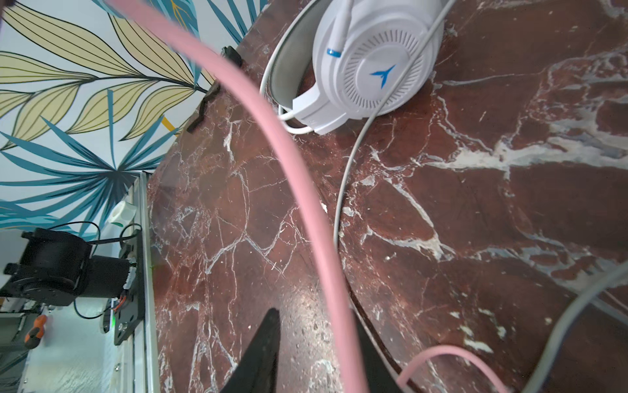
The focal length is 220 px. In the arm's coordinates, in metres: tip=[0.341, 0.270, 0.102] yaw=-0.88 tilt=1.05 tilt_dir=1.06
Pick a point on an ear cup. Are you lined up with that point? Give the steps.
Ear cup: at (367, 68)
Where the gripper would land if lowered vertically: (371, 316)
Error right in the picture ≈ 0.040 m
Error up in the picture ≈ 0.150 m
Picture right, in the arm's axes = (cos(yaw), sin(yaw)) = (cos(-0.88), sin(-0.88)) = (0.637, -0.771)
Picture up, in the arm's axes = (-sin(yaw), cos(yaw)) = (0.771, 0.637)
Move = error right × picture right + error up × picture up = 0.040 × (0.637, -0.771) + 0.150 × (0.771, 0.637) = (0.141, 0.065) m
Goal = tip + move = (0.341, 0.270) + (0.141, 0.065) = (0.482, 0.335) m
Length of the move = √(0.141² + 0.065²) = 0.155 m
Lined up (within 0.02 m)? 0.155 ≥ 0.02, so no
